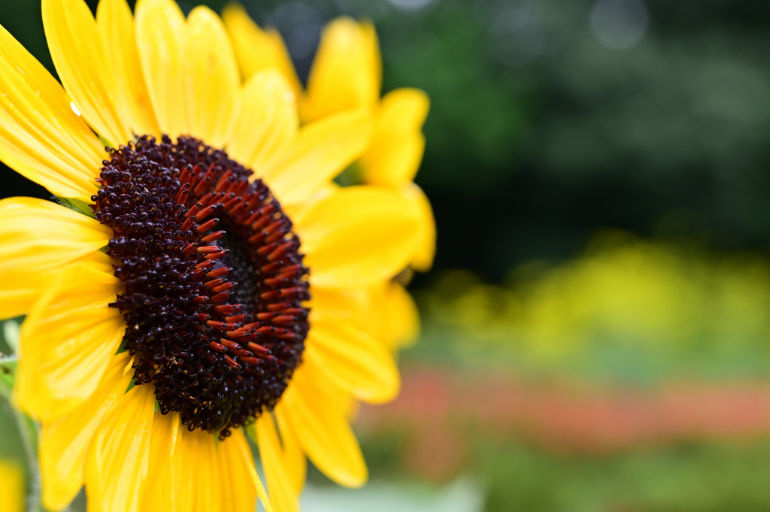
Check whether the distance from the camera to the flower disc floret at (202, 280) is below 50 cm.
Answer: yes
